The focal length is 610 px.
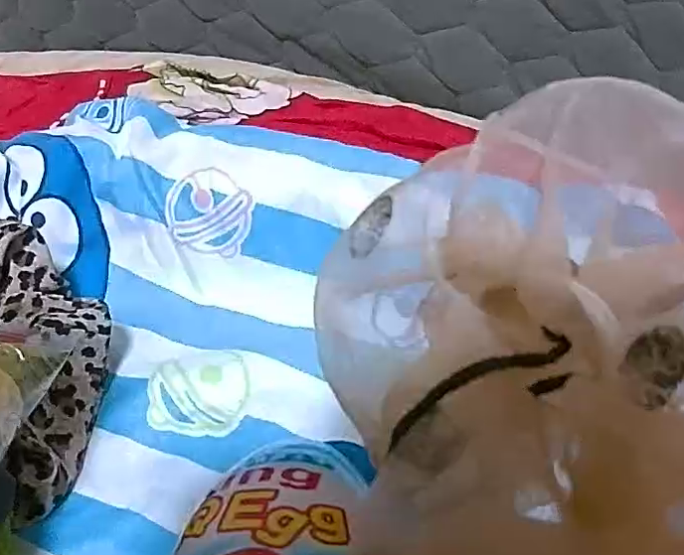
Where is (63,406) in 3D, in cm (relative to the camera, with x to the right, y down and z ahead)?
(-8.4, 3.6, 16.7)

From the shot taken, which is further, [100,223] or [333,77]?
[333,77]

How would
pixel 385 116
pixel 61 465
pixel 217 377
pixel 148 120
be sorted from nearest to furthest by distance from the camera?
pixel 61 465 < pixel 217 377 < pixel 148 120 < pixel 385 116

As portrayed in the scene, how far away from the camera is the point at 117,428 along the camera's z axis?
0.175 metres

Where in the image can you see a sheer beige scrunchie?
(606,440)

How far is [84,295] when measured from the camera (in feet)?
0.682

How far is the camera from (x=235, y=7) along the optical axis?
0.431 meters

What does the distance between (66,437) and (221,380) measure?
0.053m

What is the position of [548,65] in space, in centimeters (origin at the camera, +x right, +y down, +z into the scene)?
(14.1, -15.4, 38.9)

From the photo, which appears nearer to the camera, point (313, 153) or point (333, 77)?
point (313, 153)

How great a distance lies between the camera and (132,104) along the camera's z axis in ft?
0.835

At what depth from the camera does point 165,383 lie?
0.620ft

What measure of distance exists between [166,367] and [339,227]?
0.075 metres

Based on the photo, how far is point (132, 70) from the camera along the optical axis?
377 millimetres

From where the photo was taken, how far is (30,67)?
0.421 m

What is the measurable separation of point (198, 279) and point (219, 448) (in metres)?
0.071

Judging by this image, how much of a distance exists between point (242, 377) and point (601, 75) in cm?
33.5

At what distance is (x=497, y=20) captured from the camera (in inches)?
15.22
